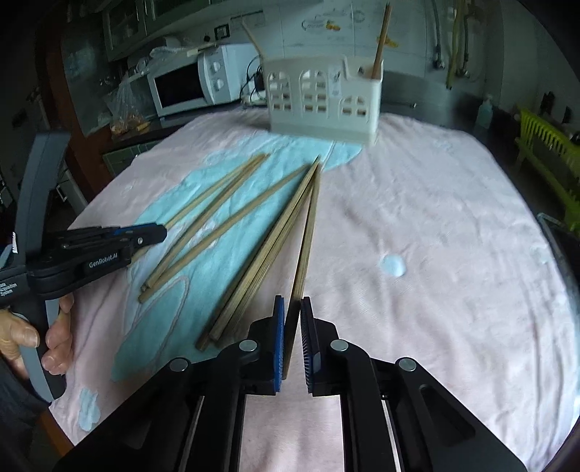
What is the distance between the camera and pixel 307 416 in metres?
0.100

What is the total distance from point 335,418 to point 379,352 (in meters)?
0.050

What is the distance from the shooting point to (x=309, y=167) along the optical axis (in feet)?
0.876

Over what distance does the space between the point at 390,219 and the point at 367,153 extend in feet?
0.478

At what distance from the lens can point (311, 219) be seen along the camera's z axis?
194mm

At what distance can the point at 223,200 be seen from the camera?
0.236 metres

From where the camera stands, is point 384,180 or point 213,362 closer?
point 213,362

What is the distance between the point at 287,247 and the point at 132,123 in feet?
3.903

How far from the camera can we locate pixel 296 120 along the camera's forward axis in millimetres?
330

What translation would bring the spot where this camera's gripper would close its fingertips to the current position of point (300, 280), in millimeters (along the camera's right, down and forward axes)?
(6, -14, 17)

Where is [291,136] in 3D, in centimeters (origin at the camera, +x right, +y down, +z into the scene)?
(0.4, -18.9, 35.0)

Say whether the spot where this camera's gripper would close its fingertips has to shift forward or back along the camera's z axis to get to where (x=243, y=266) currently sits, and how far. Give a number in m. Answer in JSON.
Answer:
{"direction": "forward", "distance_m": 0.048}

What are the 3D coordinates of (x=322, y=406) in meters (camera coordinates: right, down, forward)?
(0.019, 0.091, 0.104)

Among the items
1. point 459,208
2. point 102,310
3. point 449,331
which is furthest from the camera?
point 459,208

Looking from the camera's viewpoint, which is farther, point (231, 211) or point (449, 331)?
point (231, 211)

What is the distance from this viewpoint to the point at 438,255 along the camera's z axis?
0.537 feet

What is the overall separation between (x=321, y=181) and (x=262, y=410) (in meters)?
0.228

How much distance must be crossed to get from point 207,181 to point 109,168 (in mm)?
1125

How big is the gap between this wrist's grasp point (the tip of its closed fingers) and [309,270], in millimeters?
46

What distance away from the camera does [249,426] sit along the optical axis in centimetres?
9.7

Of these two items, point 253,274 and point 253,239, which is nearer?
point 253,274

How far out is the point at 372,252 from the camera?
174 mm

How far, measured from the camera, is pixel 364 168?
0.263 metres

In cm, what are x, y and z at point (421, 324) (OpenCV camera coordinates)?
(9.1, 5.3, 12.9)

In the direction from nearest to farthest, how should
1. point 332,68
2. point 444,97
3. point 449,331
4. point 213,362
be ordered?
point 213,362 → point 449,331 → point 332,68 → point 444,97

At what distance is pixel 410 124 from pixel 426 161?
19.6cm

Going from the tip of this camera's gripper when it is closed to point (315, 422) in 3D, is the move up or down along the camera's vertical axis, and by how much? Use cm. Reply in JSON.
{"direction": "down", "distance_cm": 6.3}
